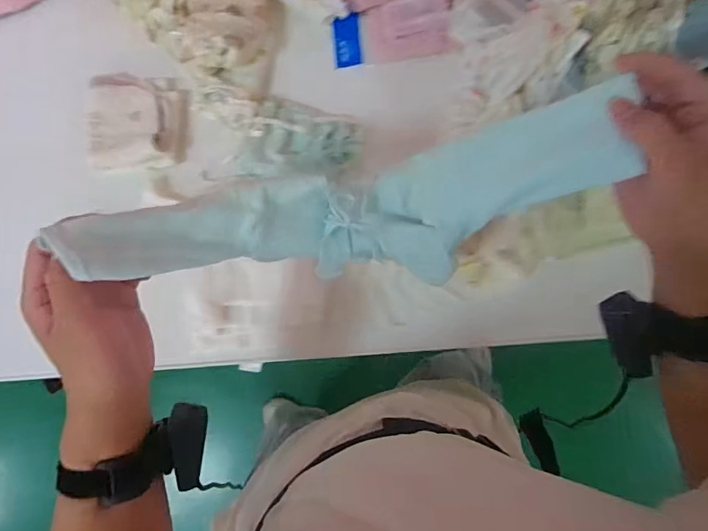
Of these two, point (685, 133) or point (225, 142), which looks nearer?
point (685, 133)

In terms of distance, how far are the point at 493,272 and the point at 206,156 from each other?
433mm

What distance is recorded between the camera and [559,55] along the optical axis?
575mm

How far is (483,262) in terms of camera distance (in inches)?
23.69

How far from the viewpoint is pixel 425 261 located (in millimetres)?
435

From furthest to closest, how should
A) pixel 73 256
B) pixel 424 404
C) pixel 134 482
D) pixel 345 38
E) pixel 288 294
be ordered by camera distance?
pixel 345 38
pixel 288 294
pixel 424 404
pixel 134 482
pixel 73 256

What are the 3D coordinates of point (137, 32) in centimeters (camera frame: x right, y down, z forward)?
(-32.6, -35.1, 67.5)

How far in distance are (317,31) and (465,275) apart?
0.410 m

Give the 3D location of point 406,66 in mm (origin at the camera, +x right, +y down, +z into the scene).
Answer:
(80, -298, 674)

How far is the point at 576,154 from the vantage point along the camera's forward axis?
357 millimetres

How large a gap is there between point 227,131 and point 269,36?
0.518 ft

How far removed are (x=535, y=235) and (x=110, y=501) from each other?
1.774ft

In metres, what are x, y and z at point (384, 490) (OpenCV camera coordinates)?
(0.028, 0.211, 0.421)

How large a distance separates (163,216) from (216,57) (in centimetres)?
35.6

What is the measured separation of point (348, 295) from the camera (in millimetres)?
599

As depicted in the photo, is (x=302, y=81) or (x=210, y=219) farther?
(x=302, y=81)

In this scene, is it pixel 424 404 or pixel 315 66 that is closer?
pixel 424 404

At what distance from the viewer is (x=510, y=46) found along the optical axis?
566 mm

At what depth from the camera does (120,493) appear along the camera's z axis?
0.346m

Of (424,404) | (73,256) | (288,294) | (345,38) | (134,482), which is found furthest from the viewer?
(345,38)

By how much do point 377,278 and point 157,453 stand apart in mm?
330

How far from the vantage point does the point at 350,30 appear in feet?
2.182

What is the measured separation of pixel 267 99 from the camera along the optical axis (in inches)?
25.34
